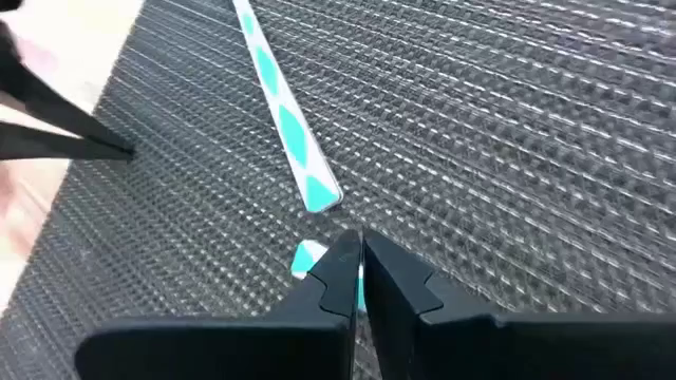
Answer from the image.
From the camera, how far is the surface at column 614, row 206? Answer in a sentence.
From the lens, the surface at column 614, row 206 is about 0.108 m away.

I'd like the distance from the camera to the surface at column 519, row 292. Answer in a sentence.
The surface at column 519, row 292 appears at a camera distance of 0.116 m.

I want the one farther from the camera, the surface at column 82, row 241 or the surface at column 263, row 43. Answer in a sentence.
From the camera's viewpoint, the farther of the surface at column 82, row 241 and the surface at column 263, row 43 is the surface at column 82, row 241.

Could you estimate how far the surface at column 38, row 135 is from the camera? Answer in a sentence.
The depth of the surface at column 38, row 135 is 0.171 m.

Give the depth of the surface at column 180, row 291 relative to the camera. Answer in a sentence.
From the viewpoint of this photo, the surface at column 180, row 291 is 0.178 m away.

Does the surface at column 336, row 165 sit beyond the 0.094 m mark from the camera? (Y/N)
Y

